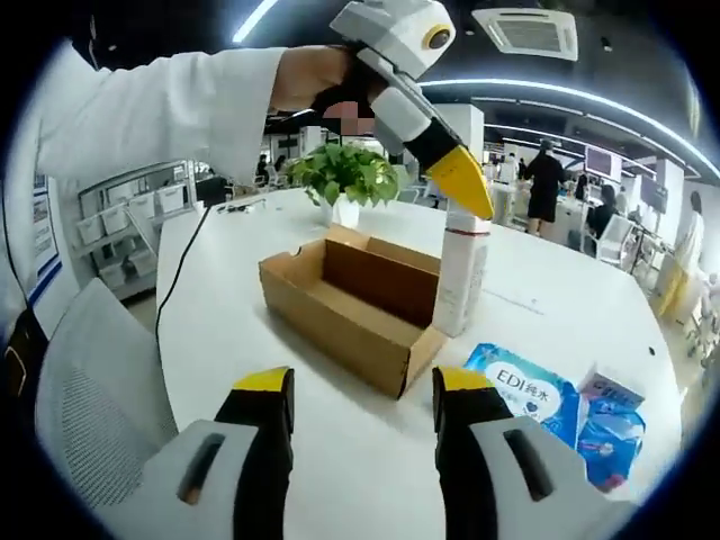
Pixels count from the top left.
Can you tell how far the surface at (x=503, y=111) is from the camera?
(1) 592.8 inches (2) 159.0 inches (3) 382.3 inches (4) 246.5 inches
2
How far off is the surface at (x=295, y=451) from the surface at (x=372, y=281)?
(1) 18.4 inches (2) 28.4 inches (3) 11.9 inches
3
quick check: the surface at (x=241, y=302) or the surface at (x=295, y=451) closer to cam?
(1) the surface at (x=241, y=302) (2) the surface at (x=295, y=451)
2
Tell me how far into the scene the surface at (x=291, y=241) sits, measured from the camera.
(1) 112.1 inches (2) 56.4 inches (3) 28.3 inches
3
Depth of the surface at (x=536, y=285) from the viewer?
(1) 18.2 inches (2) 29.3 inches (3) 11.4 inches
1
